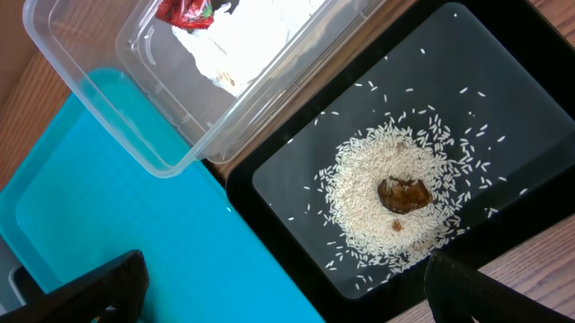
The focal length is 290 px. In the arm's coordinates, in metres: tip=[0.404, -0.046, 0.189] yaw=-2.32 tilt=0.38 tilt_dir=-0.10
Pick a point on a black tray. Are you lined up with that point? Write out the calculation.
Black tray: pixel (532, 161)
Where the gripper would land: (334, 172)
Offset right in the picture ≈ 0.162 m
Offset up in the picture ≈ 0.017 m
Picture right, in the arm's axes = (cos(yaw), sin(yaw)) = (cos(-2.32), sin(-2.32)) = (-0.681, -0.732)
Picture up, in the arm's axes = (-sin(yaw), cos(yaw)) = (0.732, -0.681)
Move = offset right · picture right + offset up · picture up = 0.162 · (-0.681, -0.732) + 0.017 · (0.732, -0.681) = (-0.098, -0.130) m
Goal = tip + move = (0.404, -0.046) + (-0.098, -0.130) = (0.306, -0.176) m
Distance to move = √((-0.098)² + (-0.130)²) = 0.163 m
Lined up (within 0.02 m)? 0.163 ≥ 0.02, so no
